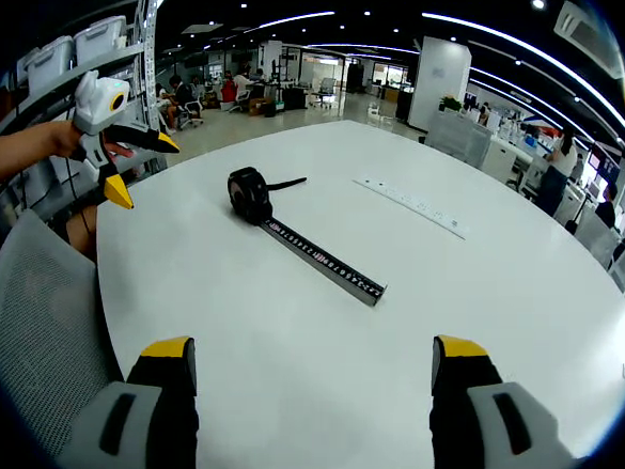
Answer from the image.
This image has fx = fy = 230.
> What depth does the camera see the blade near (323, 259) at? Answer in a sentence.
The camera sees the blade near (323, 259) at a depth of 321 millimeters.
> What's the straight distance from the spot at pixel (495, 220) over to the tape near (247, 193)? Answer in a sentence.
The estimated distance from the tape near (247, 193) to the spot at pixel (495, 220) is 603 millimeters.
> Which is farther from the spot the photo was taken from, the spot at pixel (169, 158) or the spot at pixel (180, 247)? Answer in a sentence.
Measured from the camera, the farther of the spot at pixel (169, 158) and the spot at pixel (180, 247) is the spot at pixel (169, 158).
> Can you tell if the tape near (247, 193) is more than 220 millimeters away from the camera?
Yes
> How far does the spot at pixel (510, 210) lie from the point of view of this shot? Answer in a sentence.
The z-distance from the camera to the spot at pixel (510, 210) is 514 millimeters.
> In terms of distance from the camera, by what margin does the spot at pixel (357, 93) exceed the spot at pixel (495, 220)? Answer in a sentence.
How much farther the spot at pixel (357, 93) is than the spot at pixel (495, 220) from the camera: 4863 millimeters.
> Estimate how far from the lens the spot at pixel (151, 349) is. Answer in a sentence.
The spot at pixel (151, 349) sits 79 millimeters from the camera.
